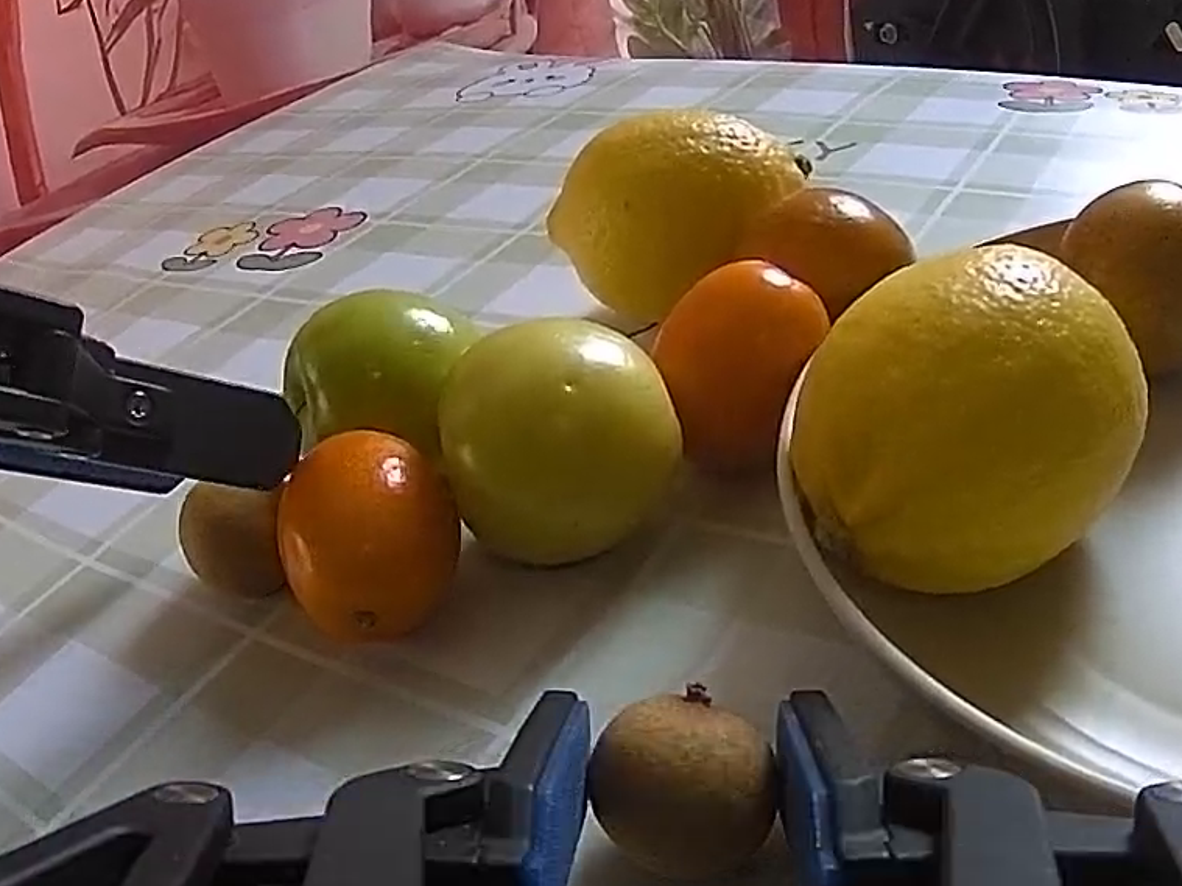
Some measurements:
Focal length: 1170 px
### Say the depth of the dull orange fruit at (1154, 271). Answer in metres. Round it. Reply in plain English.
Roughly 0.22 m.

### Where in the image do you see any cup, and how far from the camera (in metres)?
I'd need a view that shows the cup, and this one doesn't.

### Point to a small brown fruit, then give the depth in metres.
(687, 788), 0.13 m

